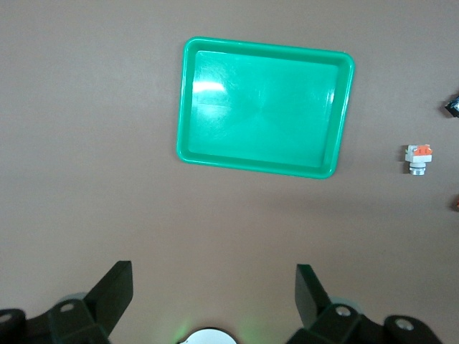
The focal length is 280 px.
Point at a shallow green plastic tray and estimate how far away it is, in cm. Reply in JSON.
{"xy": [263, 107], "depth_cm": 58.2}
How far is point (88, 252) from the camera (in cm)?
67.0
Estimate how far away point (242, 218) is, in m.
0.64
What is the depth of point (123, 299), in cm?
14.0
